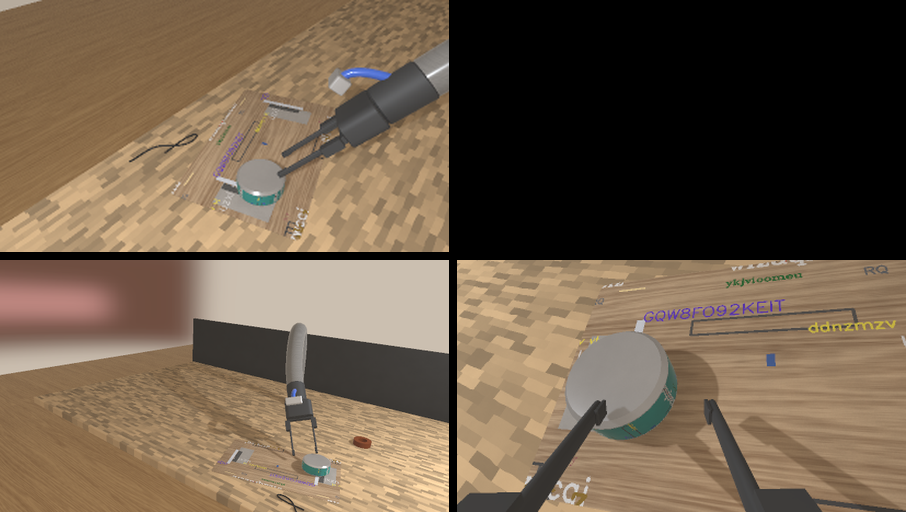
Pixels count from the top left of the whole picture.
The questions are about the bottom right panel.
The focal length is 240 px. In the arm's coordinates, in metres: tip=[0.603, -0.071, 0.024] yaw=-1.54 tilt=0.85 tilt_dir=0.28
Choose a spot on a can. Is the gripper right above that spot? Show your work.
Can: pixel (624, 384)
Where the gripper would land if lowered straight down: (668, 422)
Offset right in the image ~ -0.022 m
Offset up in the image ~ 0.020 m
Image right, in the arm's axes = (cos(yaw), sin(yaw)) = (cos(-1.54), sin(-1.54)) = (0.031, -1.000)
Image up, in the arm's axes = (-sin(yaw), cos(yaw)) = (1.000, 0.031)
Move = offset right * image right + offset up * image up = -0.022 * (0.031, -1.000) + 0.020 * (1.000, 0.031) = (0.019, 0.023) m
Goal = tip + move = (0.603, -0.071) + (0.019, 0.023) = (0.622, -0.048) m
Length of the move = sqrt(0.019**2 + 0.023**2) = 0.030 m
Lined up (within 0.02 m)? 0.030 >= 0.02, so no
